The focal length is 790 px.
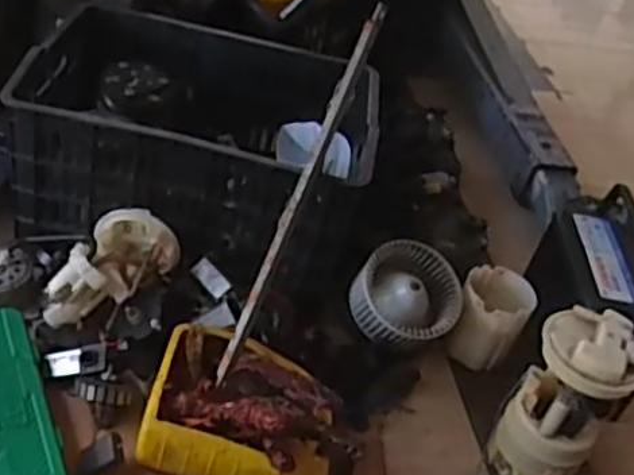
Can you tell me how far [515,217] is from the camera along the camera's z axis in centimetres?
156.2

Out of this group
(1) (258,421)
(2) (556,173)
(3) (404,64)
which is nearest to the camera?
(1) (258,421)

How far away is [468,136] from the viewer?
176.8cm

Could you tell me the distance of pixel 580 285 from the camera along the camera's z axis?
112.9cm

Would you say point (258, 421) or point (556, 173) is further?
point (556, 173)

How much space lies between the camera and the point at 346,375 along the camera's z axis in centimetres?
111.2

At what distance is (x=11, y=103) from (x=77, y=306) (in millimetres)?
284

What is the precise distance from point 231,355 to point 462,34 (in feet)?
4.10

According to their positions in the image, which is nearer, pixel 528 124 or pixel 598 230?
pixel 598 230

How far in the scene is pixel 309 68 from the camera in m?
1.29

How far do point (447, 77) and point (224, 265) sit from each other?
980 millimetres

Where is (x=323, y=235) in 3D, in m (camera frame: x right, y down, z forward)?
(0.007, -0.003, 1.073)

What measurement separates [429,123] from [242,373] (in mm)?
674

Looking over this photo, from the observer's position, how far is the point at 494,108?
1.71m

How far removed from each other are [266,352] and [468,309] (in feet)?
1.10

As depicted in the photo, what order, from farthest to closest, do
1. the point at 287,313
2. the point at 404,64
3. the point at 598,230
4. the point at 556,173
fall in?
the point at 404,64
the point at 556,173
the point at 598,230
the point at 287,313

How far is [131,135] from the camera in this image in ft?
3.37

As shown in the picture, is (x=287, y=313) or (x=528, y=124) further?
(x=528, y=124)

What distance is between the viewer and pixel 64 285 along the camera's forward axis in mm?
1001

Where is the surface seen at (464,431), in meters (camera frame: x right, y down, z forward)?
(0.199, 0.263, 1.110)

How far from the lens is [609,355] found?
0.93m

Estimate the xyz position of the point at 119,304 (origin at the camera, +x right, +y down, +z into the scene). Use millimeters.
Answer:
(-264, 90, 1041)

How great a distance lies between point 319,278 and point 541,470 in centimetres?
37.6
